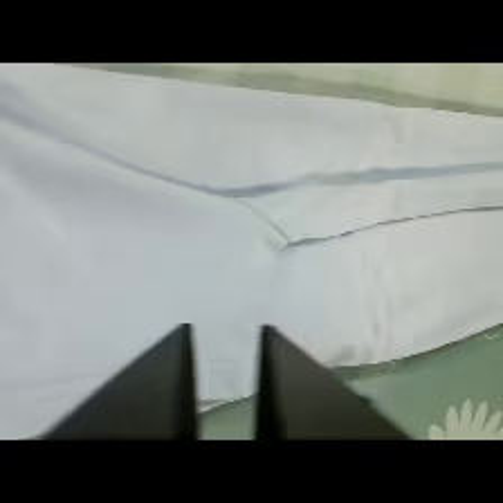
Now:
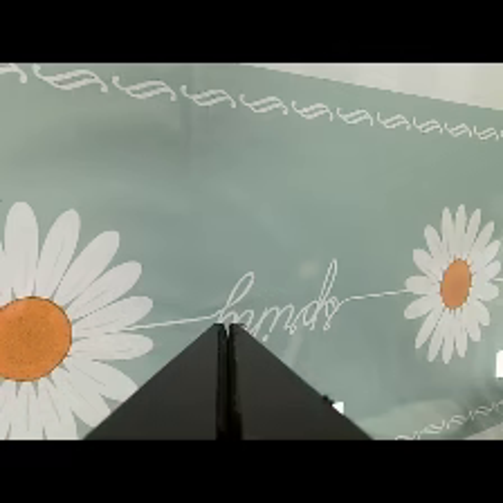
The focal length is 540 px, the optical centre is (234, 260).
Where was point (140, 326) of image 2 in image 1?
out of view
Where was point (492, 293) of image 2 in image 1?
out of view
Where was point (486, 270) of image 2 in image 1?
out of view
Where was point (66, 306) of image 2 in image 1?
out of view
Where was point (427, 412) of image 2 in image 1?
out of view
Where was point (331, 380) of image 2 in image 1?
out of view
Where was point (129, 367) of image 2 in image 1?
out of view
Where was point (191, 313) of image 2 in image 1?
out of view
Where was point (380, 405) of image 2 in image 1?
out of view
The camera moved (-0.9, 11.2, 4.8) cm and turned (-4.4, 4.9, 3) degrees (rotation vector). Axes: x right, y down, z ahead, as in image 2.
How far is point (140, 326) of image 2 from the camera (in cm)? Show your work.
In image 1: out of view, so can't triangulate
Estimated depth ≈ 26.7 cm
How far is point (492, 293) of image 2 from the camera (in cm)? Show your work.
In image 1: out of view, so can't triangulate
Estimated depth ≈ 43.9 cm
